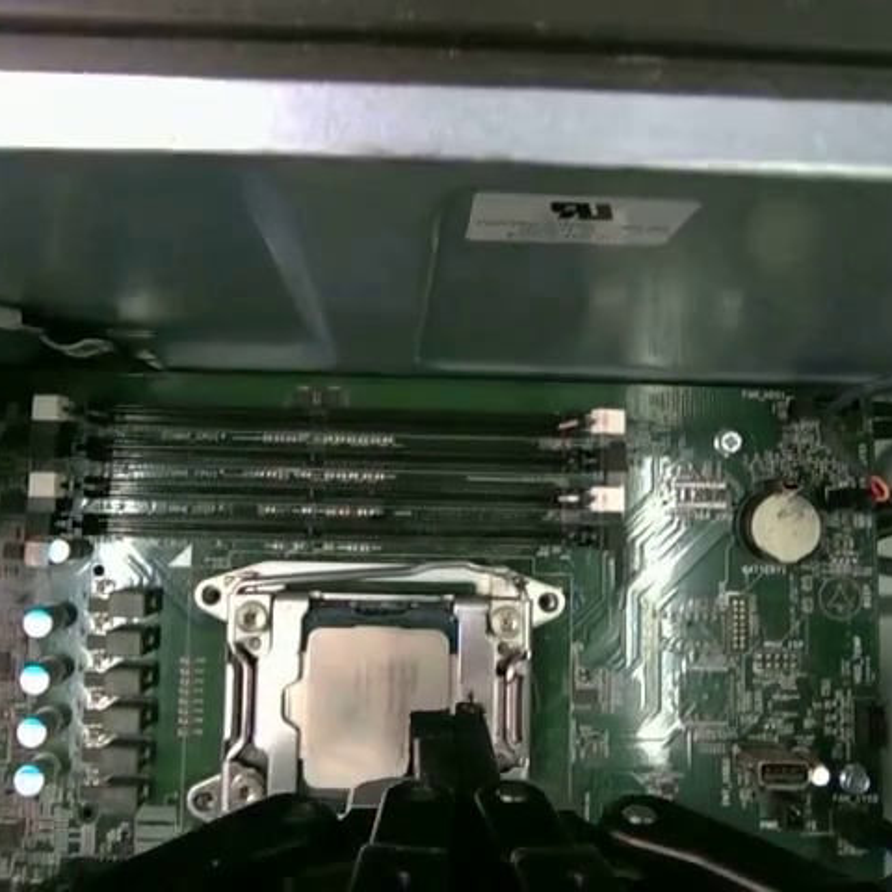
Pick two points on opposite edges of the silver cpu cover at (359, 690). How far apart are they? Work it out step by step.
Physical size ~ 8.1 cm
Edge pixels: (227, 690), (528, 690)
Size in pixels = 528 - 227 = 301 px
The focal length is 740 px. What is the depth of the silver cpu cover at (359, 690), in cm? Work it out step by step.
Depth = focal length * physical size / size in pixels = 740 * 8.1 / 301 = 19.9 cm
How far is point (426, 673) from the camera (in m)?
0.197
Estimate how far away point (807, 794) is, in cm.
20.5
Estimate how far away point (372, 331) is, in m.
0.166
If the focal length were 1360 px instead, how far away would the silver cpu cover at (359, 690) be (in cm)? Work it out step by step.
Depth = focal length * physical size / size in pixels = 1360 * 8.1 / 301 = 36.6 cm
